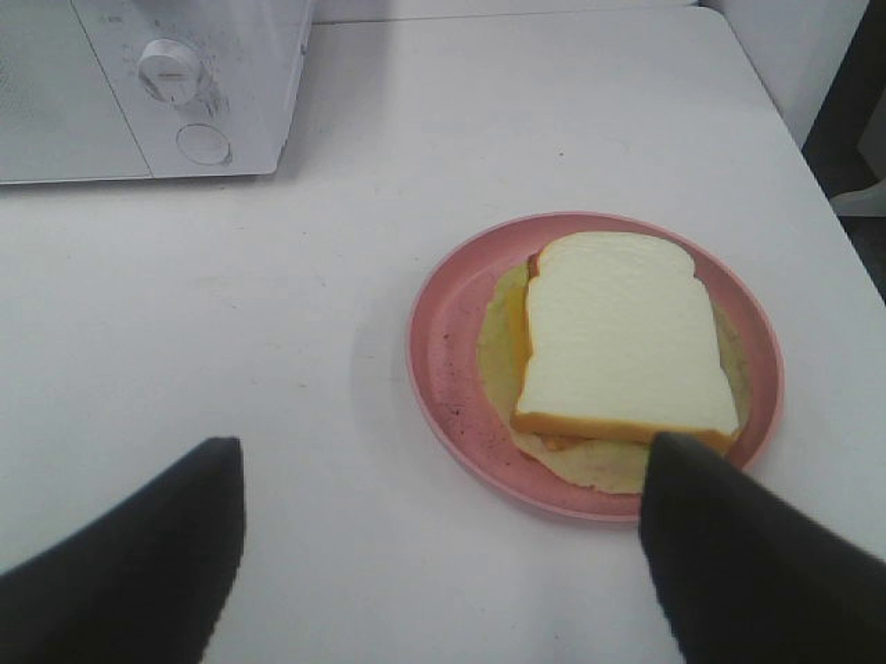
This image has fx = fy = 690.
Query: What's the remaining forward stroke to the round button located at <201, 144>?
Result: 40.5 centimetres
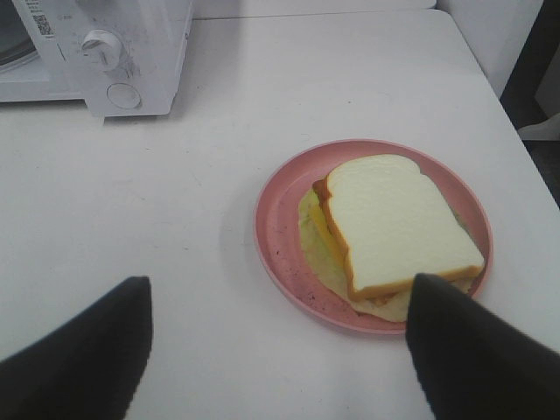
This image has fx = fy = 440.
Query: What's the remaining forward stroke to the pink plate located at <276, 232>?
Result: 27.2 centimetres
